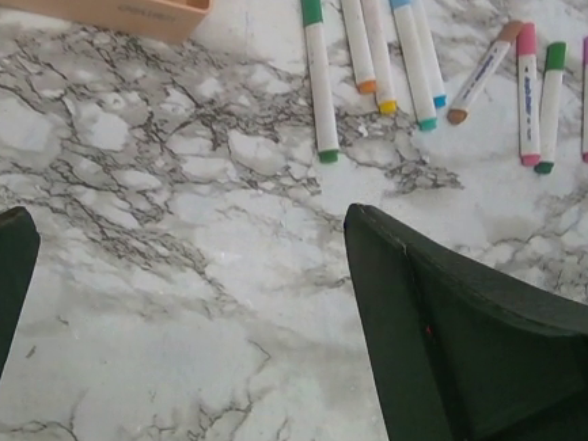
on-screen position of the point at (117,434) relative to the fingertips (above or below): below
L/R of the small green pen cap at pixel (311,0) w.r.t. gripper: right
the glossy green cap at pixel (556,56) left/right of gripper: right
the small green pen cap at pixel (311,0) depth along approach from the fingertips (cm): 22.3
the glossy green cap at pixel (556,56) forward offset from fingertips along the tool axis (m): 0.262
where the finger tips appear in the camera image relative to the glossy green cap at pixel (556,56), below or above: below
